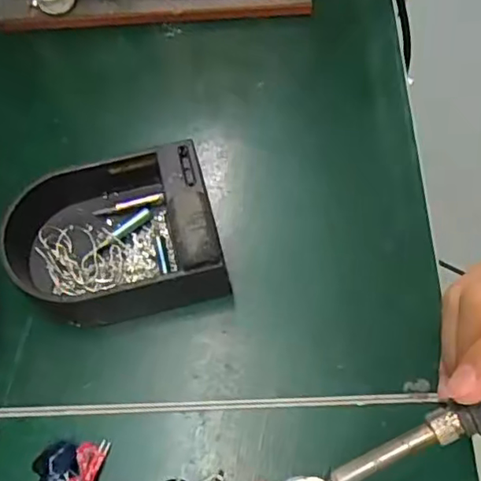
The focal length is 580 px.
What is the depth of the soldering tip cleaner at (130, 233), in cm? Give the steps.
Opposite edges: (5, 269), (214, 217)
Real size ≈ 10.6 cm
Apparent size = √((214 − 5)² + (269 − 217)²) = 215 px
Distance from the camera = focal length × real size ÷ apparent size = 580 × 10.6 ÷ 215 = 28.6 cm
